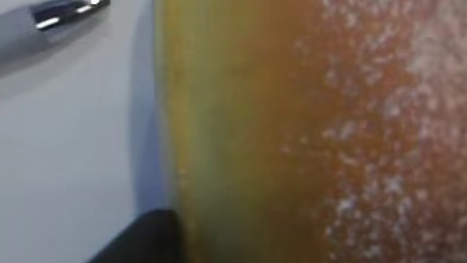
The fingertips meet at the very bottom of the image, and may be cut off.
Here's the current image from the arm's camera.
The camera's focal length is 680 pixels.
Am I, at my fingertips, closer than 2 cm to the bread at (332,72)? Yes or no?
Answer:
No
